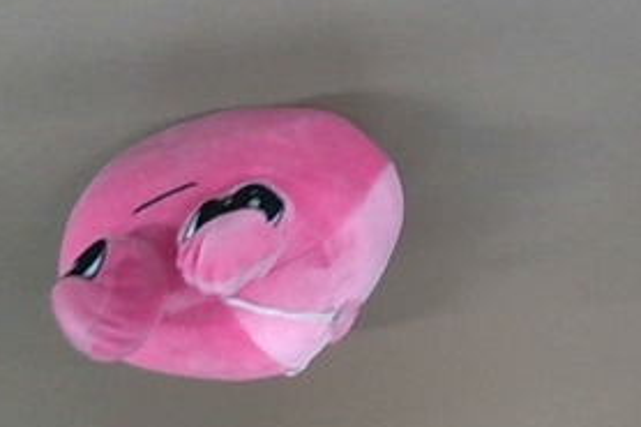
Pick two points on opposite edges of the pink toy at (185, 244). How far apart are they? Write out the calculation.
Physical size ≈ 16.7 cm
Endpoints: (63, 244), (393, 244)
Apparent size = 393 - 63 = 330 px
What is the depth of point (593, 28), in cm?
53.4
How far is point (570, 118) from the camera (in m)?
0.55
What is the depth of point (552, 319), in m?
0.59
